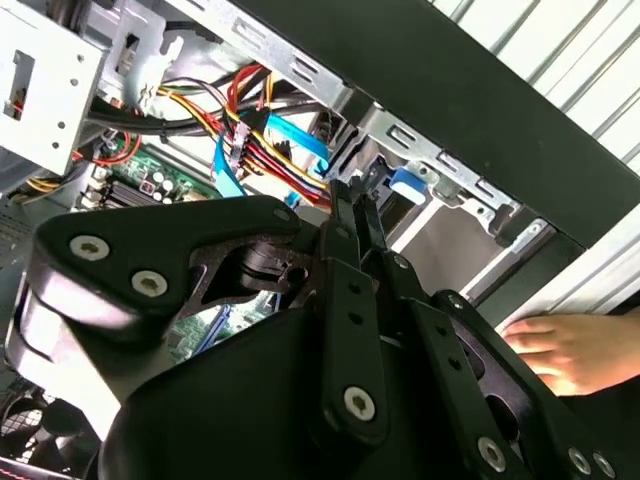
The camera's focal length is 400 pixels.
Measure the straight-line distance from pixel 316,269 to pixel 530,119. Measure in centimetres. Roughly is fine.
Straight line: 11 cm.
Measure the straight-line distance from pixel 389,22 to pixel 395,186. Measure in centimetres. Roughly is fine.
Straight line: 7 cm.
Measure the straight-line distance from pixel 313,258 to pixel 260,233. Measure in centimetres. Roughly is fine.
Straight line: 2 cm.
